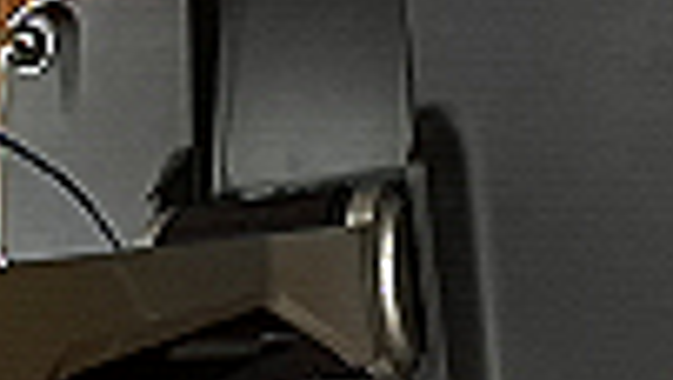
Can you tell me whether point (263, 70) or point (596, 343) is closer to the camera? point (596, 343)
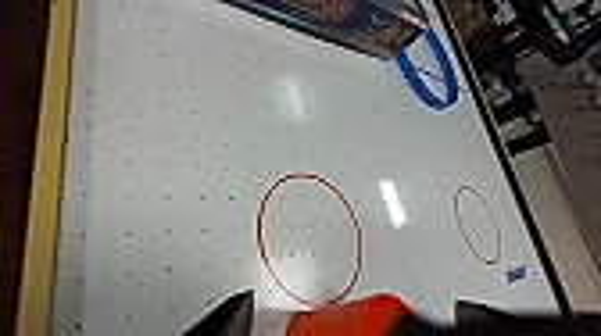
Can you tell me whether point (130, 212) or point (474, 116) is closer to the camera? point (130, 212)
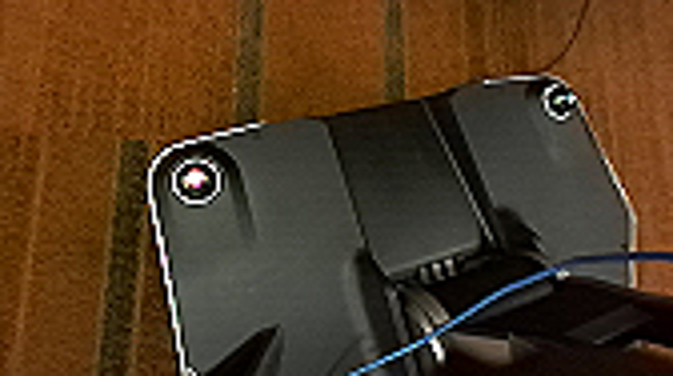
Can you tell me whether point (626, 26) or point (262, 282) is closer to the camera? point (262, 282)
